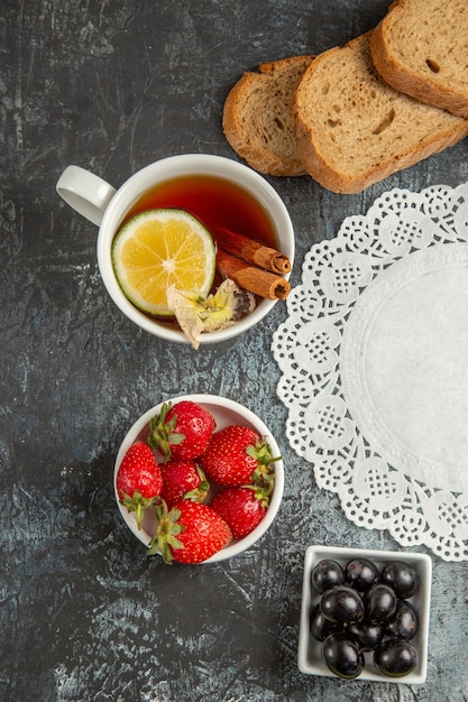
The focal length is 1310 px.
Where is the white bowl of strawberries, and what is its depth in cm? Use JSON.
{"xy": [199, 478], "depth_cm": 67.8}
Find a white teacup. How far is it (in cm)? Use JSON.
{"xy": [146, 181], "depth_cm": 66.2}
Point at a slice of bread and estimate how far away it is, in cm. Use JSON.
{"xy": [265, 117], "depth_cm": 72.2}
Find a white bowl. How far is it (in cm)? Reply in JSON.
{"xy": [221, 419], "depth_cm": 69.9}
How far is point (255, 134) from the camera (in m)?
0.722
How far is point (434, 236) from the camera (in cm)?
72.5
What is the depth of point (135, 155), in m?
0.730
